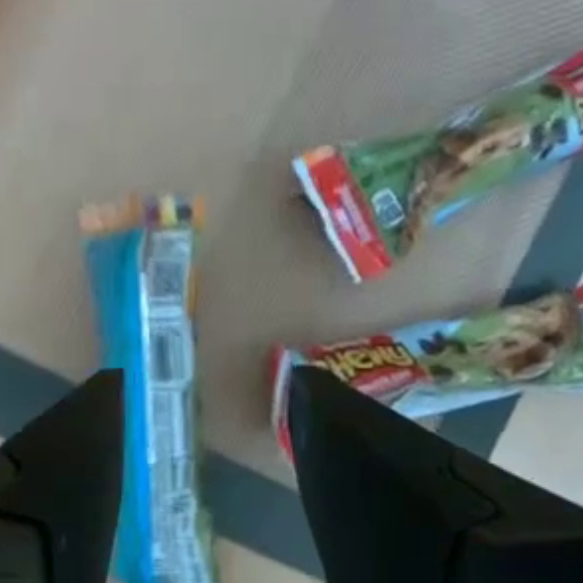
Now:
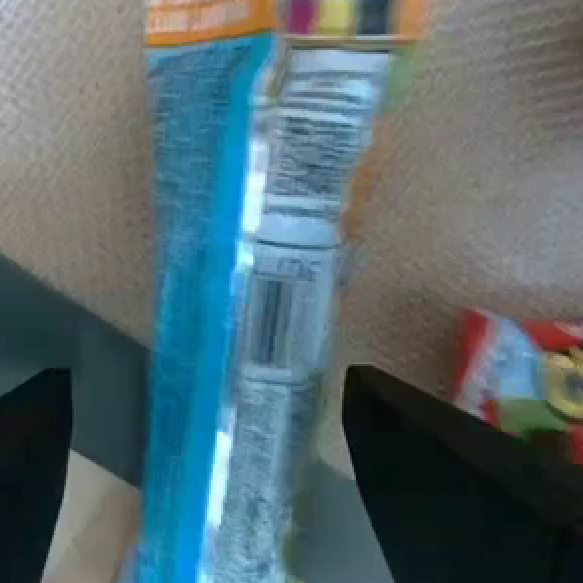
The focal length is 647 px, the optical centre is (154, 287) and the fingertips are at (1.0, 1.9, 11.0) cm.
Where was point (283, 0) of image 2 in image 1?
[143, 211]
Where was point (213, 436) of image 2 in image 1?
[143, 432]
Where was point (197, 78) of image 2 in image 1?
[110, 249]
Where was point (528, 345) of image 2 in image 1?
[301, 357]
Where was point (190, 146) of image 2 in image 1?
[111, 282]
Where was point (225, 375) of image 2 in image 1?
[144, 392]
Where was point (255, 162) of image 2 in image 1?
[143, 284]
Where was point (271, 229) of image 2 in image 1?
[155, 313]
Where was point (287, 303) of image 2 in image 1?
[169, 347]
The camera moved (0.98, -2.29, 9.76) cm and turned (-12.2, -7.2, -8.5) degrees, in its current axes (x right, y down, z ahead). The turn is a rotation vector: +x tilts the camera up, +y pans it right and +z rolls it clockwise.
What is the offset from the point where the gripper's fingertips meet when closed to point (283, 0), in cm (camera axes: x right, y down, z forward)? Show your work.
Match in image 1: (143, 211)
Lens distortion: small
Without the rotation = (143, 211) rotated by (12.2, 7.2, 8.5) degrees = (249, 70)
Disparity in y = 70 − 0 = 70 px
Pixels from centre = 70 − 287 = -217 px
Depth = (focal length × move down − pixels from centre × move ahead) / disparity = (647 × (-2.29) − (-217) × 9.76) / 70 = (-1481.63 − (-2117.92)) / 70 = 636.29 / 70 = 9.1 cm
Right of the camera = (x − centre x) × depth / focal length = (283 − 154) × 9.1 / 647 = 1.8 cm
Down from the camera = (y − centre y) × depth / focal length = (0 − 287) × 9.1 / 647 = -4.0 cm
Offset = (right, down, depth) − fingertips = (1.8, -4.0, 9.1) − (1.0, 1.9, 11.0) = (0.8, -5.9, -1.9) cm
If I closed now, would that point be between the fingertips? no
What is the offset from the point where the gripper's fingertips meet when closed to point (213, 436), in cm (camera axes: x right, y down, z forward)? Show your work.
Match in image 1: (143, 432)
Lens distortion: small
Without the rotation = (143, 432) rotated by (12.2, 7.2, 8.5) degrees = (213, 295)
Disparity in y = 295 − 436 = -141 px
Pixels from centre = 295 − 287 = 8 px
Depth = (focal length × move down − pixels from centre × move ahead) / disparity = (647 × (-2.29) − 8 × 9.76) / (-141) = (-1481.63 − 78.08) / (-141) = -1559.71 / (-141) = 11.1 cm
Right of the camera = (x − centre x) × depth / focal length = (213 − 154) × 11.1 / 647 = 1.0 cm
Down from the camera = (y − centre y) × depth / focal length = (436 − 287) × 11.1 / 647 = 2.6 cm
Offset = (right, down, depth) − fingertips = (1.0, 2.6, 11.1) − (1.0, 1.9, 11.0) = (0.0, 0.7, 0.1) cm
If I closed now, would that point be between the fingertips? yes
